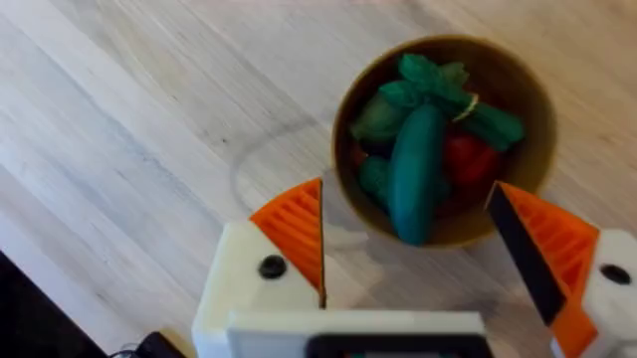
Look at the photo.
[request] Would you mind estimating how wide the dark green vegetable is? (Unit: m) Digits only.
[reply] 0.033
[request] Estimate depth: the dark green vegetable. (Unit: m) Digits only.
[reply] 0.215
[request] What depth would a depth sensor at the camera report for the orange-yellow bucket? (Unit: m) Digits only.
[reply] 0.235
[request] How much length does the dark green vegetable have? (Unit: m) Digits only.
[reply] 0.087
